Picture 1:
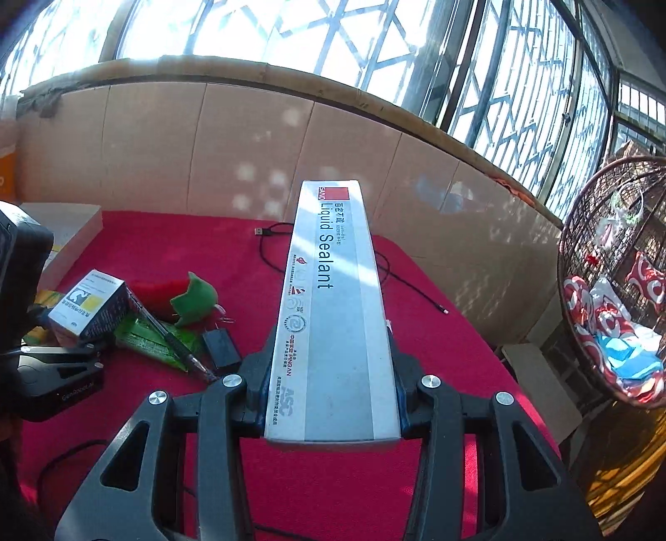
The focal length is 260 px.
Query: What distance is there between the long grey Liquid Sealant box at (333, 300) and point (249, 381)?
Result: 4.7 centimetres.
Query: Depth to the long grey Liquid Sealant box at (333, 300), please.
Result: 10.6 centimetres.
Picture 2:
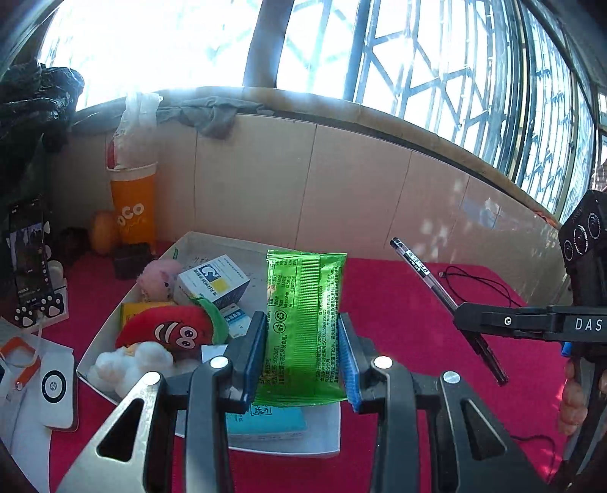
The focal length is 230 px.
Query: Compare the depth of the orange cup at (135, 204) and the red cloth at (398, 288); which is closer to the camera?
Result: The orange cup.
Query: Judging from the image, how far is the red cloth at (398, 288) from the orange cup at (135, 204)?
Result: 48.3 centimetres.
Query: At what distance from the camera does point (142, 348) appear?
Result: 13.4 centimetres.
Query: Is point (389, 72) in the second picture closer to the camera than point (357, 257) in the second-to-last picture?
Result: No.
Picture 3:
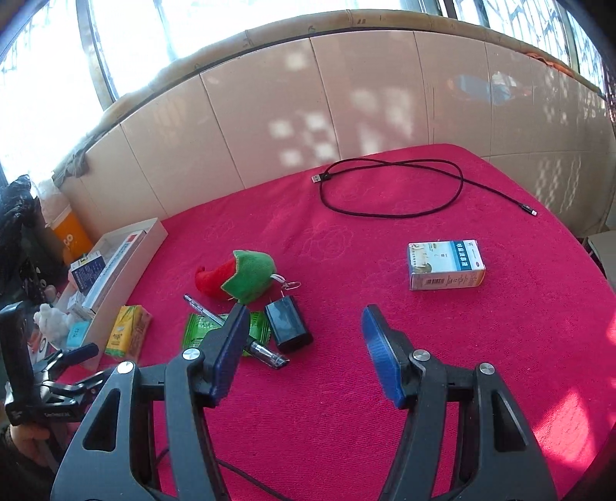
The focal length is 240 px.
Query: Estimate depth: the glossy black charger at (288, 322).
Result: 18.4 centimetres.
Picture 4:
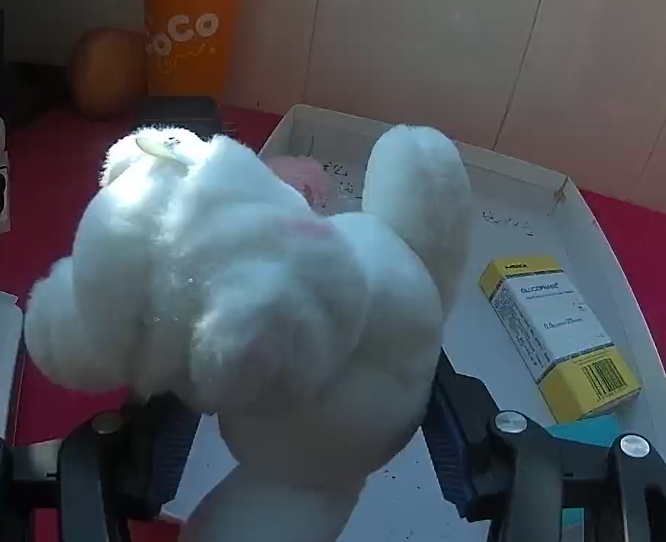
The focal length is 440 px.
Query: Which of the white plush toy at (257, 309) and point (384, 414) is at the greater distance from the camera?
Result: Point (384, 414).
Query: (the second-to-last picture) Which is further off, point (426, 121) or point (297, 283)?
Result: Point (426, 121).
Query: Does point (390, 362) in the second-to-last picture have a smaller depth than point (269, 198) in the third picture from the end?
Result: Yes.
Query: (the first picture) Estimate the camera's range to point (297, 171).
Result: 46.1 centimetres.
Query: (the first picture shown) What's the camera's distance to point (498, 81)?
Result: 65.4 centimetres.
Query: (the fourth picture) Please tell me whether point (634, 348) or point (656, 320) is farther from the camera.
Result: Point (656, 320).
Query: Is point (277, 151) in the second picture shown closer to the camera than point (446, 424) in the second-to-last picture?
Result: No.
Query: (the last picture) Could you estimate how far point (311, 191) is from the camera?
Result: 23.4 centimetres.
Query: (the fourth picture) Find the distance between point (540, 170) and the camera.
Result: 34.7 centimetres.
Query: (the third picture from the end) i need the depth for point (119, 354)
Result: 13.0 centimetres.
